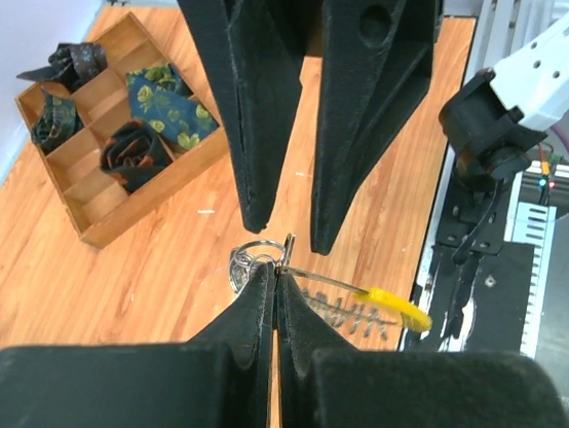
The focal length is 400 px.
Find the real distance, not the image one, between the surface at 96,292 and the surface at 331,269. (in cm) Digits only. 33.9
Which is at a greater distance from the camera, the surface at 98,12 or the surface at 331,269? surface at 98,12
How far away from the viewer does the surface at 96,292 sit (cm)? Digits only. 56.6
Tell me if the surface at 34,335 is nearer to the camera than 100 cm. True or false? True
Which of the surface at 540,323 and the surface at 468,76 is the camera farther from? surface at 468,76
Where along the depth axis is the surface at 215,164, counting from the camera (cm)? Digits only. 60.2
What's the as-the-crow-flies distance from the surface at 468,76 to the surface at 540,323 (cm)? Digits only. 33.3
